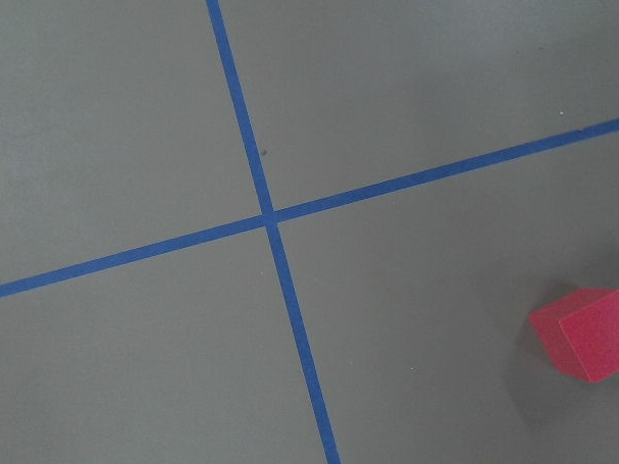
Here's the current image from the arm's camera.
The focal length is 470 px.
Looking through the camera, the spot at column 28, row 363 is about 15.0 in away.
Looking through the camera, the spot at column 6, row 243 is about 15.4 in away.
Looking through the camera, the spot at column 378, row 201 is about 15.4 in away.
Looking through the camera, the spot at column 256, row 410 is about 14.8 in away.
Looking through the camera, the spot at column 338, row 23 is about 16.0 in away.
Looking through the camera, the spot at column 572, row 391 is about 14.7 in away.
